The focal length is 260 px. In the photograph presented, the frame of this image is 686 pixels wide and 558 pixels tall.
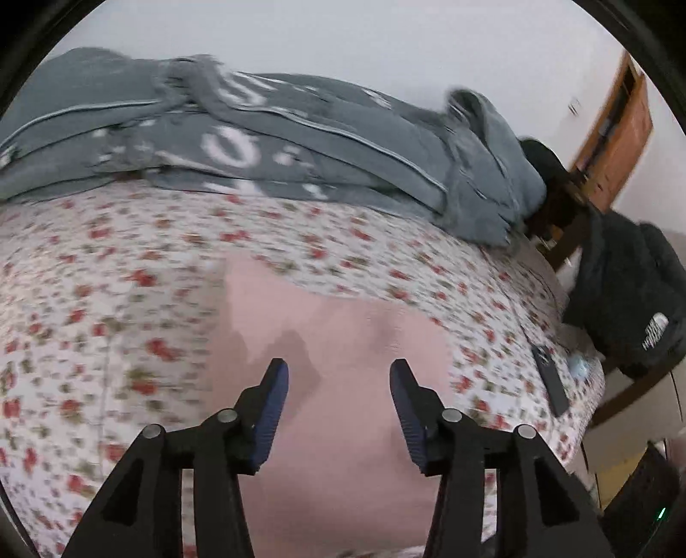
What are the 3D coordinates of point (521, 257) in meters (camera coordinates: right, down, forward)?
(0.534, -0.121, 0.633)

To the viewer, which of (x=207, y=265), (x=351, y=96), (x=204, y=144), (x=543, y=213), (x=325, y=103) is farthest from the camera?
(x=543, y=213)

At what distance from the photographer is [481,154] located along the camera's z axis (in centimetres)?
47.4

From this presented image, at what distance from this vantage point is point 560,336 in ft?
1.460

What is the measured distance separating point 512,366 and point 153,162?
0.681 metres

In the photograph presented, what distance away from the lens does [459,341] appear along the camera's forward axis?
1.117ft

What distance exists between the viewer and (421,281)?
1.344 ft

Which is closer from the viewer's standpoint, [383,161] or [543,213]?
[383,161]

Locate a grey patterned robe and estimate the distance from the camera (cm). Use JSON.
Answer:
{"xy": [266, 142], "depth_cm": 38.2}

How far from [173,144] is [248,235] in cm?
21.3

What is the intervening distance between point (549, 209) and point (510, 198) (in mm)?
235

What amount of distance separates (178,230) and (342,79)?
1.990ft

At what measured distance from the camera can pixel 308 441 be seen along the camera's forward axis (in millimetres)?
191

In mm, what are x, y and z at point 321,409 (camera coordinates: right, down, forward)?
(-15, 96, 213)

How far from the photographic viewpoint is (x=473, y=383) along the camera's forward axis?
29.3 centimetres

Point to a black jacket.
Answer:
(630, 309)

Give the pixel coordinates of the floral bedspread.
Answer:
(107,301)

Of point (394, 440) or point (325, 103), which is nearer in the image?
point (394, 440)

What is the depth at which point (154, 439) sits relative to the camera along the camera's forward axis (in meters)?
0.058

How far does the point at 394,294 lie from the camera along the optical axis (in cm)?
36.7

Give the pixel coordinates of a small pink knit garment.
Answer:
(335, 352)
